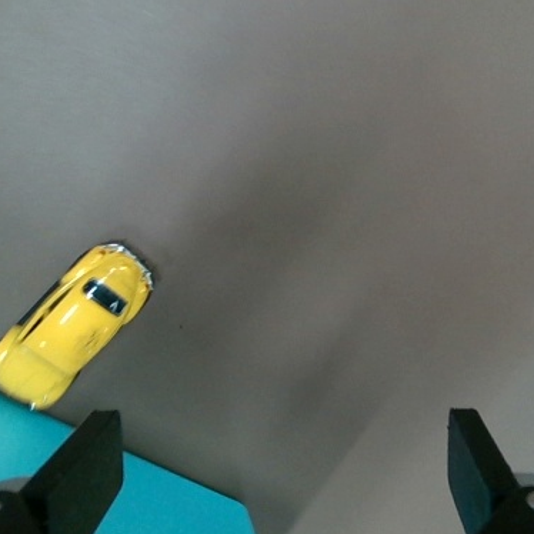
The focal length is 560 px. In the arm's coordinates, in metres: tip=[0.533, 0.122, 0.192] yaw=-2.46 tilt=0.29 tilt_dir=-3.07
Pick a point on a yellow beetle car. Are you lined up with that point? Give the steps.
Yellow beetle car: pixel (39, 357)
Spot straight below the gripper: (230, 233)
Offset right in the picture: about -0.115 m
Offset up in the picture: about -0.056 m
Picture right, in the arm's axes = (cos(yaw), sin(yaw)) = (cos(-2.46), sin(-2.46)) = (-0.777, -0.630)
Picture up, in the arm's axes = (-sin(yaw), cos(yaw)) = (0.630, -0.777)
Move = offset right * picture right + offset up * picture up = -0.115 * (-0.777, -0.630) + (-0.056) * (0.630, -0.777) = (0.054, 0.116) m
Target = tip + move = (0.533, 0.122) + (0.054, 0.116) = (0.587, 0.238) m
Length of the move = sqrt(0.054^2 + 0.116^2) = 0.128 m
Lined up (within 0.02 m)? 0.128 >= 0.02, so no
